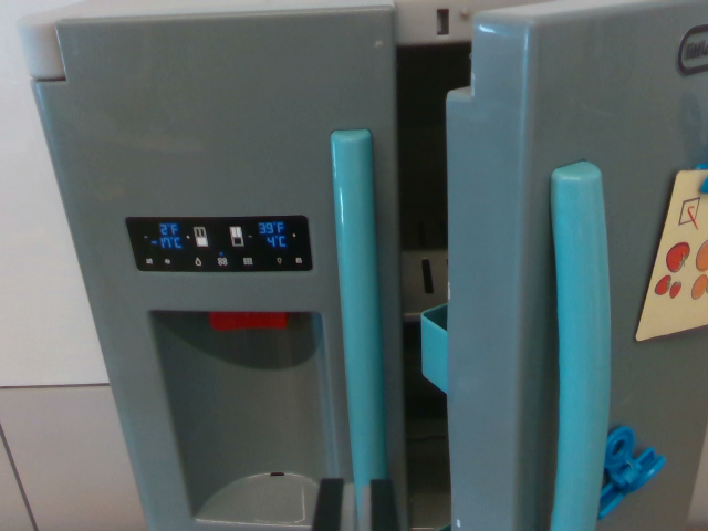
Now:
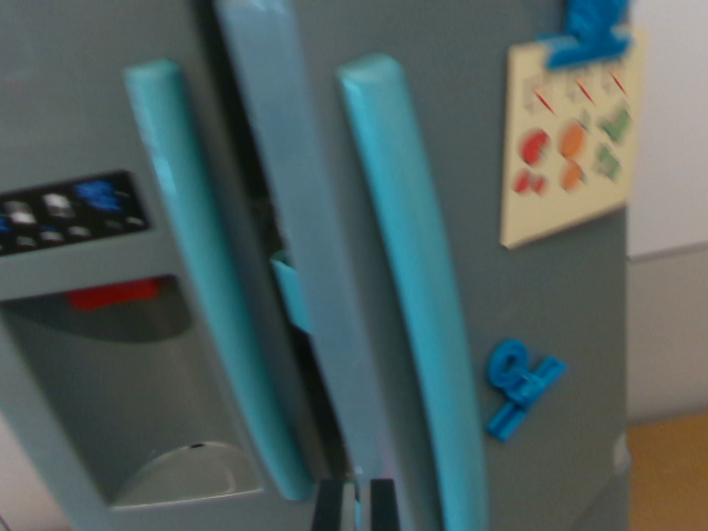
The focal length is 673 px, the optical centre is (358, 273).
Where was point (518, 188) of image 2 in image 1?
[659, 290]
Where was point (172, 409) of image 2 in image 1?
[267, 435]
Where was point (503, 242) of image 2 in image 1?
[637, 336]
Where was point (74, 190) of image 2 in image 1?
[258, 227]
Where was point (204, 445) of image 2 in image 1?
[285, 474]
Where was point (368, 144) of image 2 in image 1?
[565, 237]
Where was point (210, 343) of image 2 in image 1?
[333, 380]
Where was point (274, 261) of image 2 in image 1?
[423, 318]
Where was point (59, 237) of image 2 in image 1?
[229, 263]
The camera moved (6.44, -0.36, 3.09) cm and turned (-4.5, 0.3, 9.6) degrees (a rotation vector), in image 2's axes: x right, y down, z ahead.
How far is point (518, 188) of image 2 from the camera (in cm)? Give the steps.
Same point in image 1: (659, 290)
Lens distortion: small
Corrected for the turn = (659, 290) rotated by (4.5, -0.3, -9.6) degrees = (650, 187)
Shift in x = 650 - 518 = 132 px
Pixels from centre = 650 - 358 = 292 px
Depth = (focal length * move right - pixels from centre * move ahead) / shift = (673 * 6.44 - 292 * 3.09) / 132 = (4334.12 - 902.28) / 132 = 3431.84 / 132 = 26.0 cm
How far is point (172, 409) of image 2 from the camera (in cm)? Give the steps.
Same point in image 1: (267, 435)
Lens distortion: small
Corrected for the turn = (267, 435) rotated by (4.5, -0.3, -9.6) degrees = (288, 393)
Shift in x = 288 - 172 = 116 px
Pixels from centre = 288 - 358 = -70 px
Depth = (focal length * move right - pixels from centre * move ahead) / shift = (673 * 6.44 - (-70) * 3.09) / 116 = (4334.12 - (-216.3)) / 116 = 4550.42 / 116 = 39.2 cm
